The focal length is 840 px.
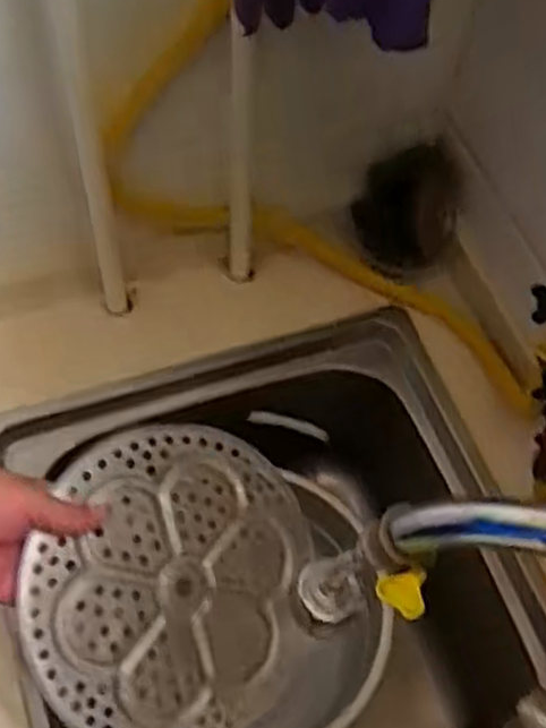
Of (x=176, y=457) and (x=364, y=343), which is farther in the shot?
(x=364, y=343)

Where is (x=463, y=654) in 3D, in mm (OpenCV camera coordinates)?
(174, 266, 740)

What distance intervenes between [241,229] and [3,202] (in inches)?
8.38

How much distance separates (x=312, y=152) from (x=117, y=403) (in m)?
0.29

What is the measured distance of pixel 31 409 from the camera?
2.555ft

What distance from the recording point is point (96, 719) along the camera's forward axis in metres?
0.58

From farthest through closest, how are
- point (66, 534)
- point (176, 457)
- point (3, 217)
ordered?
point (3, 217)
point (176, 457)
point (66, 534)

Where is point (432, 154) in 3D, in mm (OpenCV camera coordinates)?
(158, -205, 837)

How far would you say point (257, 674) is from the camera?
64.9 cm

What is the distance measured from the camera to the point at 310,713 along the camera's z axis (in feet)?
2.68

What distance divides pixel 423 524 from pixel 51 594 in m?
0.31

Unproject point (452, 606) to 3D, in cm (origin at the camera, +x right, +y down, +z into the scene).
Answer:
(16.4, 22.1, 74.1)

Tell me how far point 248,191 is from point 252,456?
0.25 meters

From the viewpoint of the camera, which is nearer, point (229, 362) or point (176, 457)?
point (176, 457)

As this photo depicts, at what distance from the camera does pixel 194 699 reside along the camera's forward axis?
61.8 centimetres

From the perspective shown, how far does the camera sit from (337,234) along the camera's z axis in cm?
84.9

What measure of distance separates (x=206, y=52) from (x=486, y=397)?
16.66 inches

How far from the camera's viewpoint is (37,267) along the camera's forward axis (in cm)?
80.8

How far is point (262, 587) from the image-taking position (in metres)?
0.67

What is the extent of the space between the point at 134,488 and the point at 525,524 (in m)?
0.35

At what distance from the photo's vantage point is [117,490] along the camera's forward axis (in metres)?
0.62

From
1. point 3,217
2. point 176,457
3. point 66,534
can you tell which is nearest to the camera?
point 66,534

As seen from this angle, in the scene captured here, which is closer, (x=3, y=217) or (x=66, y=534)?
(x=66, y=534)
